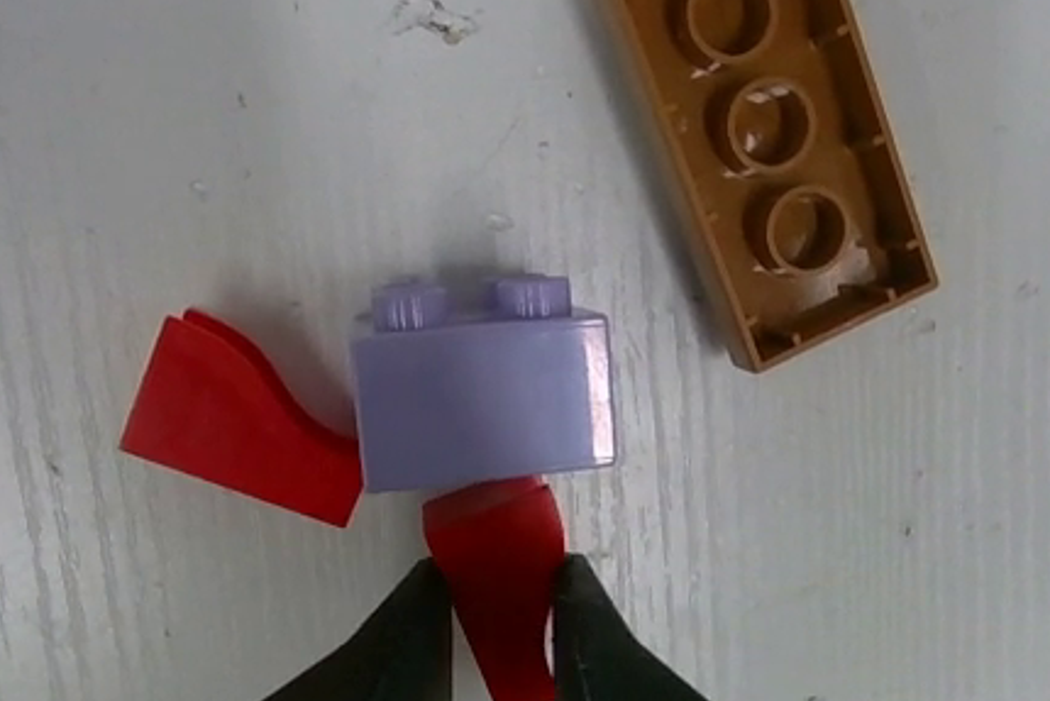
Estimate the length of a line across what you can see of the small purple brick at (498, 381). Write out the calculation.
Actual size ≈ 3.0 cm
Edges: (357, 391), (608, 375)
Size in pixels = √((608 - 357)² + (391 - 375)²) = 252 px
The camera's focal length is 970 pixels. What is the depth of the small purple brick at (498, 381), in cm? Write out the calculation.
Depth = focal length × actual size / size in pixels = 970 × 3.0 / 252 = 11.5 cm
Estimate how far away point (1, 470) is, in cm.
13.9
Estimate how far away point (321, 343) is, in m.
0.142
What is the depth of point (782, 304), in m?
0.146
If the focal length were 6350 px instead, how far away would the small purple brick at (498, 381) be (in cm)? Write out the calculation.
Depth = focal length × actual size / size in pixels = 6350 × 3.0 / 252 = 75.6 cm
